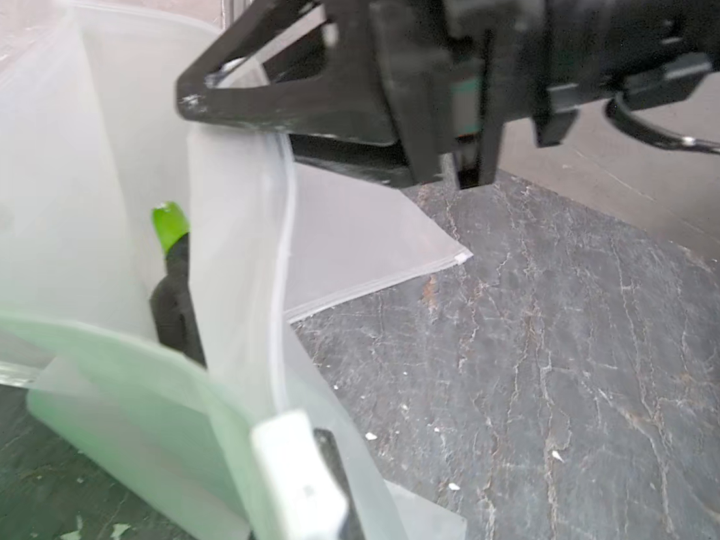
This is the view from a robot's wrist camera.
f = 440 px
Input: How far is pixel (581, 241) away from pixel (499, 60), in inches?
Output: 17.3 inches
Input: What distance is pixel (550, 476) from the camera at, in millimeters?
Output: 323 millimeters
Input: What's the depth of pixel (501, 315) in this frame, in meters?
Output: 0.405 meters
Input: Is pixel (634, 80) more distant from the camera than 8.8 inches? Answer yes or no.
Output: no
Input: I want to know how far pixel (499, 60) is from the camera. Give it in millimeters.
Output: 103 millimeters
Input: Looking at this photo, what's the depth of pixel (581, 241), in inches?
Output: 19.5 inches
